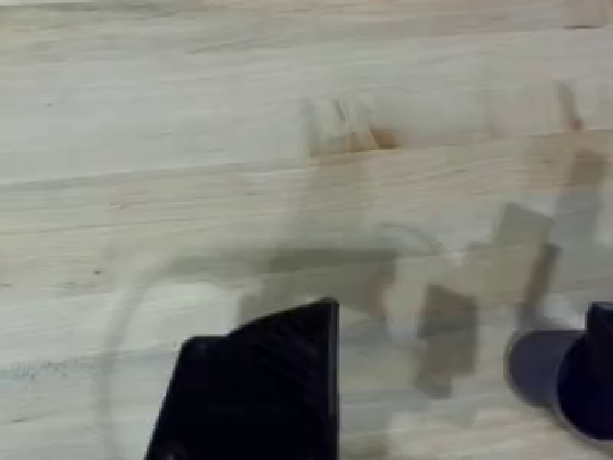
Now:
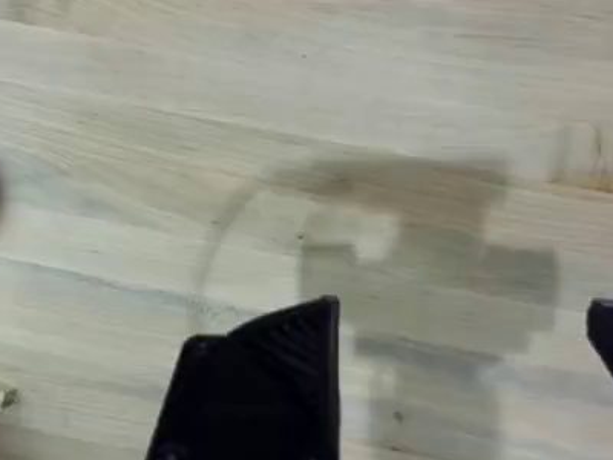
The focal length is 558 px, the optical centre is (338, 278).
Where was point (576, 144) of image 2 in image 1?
[322, 118]
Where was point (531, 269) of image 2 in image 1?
[320, 236]
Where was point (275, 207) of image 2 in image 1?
[62, 252]
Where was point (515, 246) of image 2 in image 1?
[300, 220]
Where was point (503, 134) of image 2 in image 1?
[256, 126]
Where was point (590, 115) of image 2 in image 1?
[325, 91]
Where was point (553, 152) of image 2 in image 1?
[305, 130]
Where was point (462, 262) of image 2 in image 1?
[258, 250]
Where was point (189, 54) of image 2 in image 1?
out of view
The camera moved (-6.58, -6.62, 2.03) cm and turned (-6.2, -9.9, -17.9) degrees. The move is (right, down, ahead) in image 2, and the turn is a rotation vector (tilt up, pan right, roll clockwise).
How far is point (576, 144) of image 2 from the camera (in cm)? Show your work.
Same point in image 1: (322, 118)
Lens distortion: small
Corrected for the turn = (322, 118) rotated by (6.2, 9.9, 17.9) degrees = (482, 66)
Parallax in x = 482 - 576 = -94 px
Pixels from centre = 482 - 338 = 144 px
Depth = (focal length * move right - pixels from centre * move ahead) / parallax = (558 * (-6.58) - 144 * 2.03) / (-94) = (-3671.64 - 292.32) / (-94) = -3963.96 / (-94) = 42.2 cm
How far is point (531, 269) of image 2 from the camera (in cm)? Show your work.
Same point in image 1: (320, 236)
Lens distortion: small
Corrected for the turn = (320, 236) rotated by (6.2, 9.9, 17.9) degrees = (440, 186)
Parallax in x = 440 - 531 = -91 px
Pixels from centre = 440 - 338 = 102 px
Depth = (focal length * move right - pixels from centre * move ahead) / parallax = (558 * (-6.58) - 102 * 2.03) / (-91) = (-3671.64 - 207.06) / (-91) = -3878.7 / (-91) = 42.6 cm
